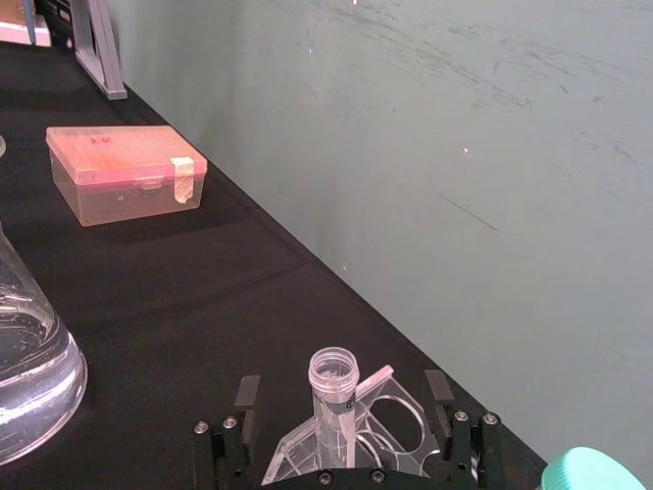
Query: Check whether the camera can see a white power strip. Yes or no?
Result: No.
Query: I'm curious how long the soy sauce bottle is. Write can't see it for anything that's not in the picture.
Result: can't see it
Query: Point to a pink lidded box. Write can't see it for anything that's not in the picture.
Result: (123,173)
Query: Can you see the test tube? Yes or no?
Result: Yes.
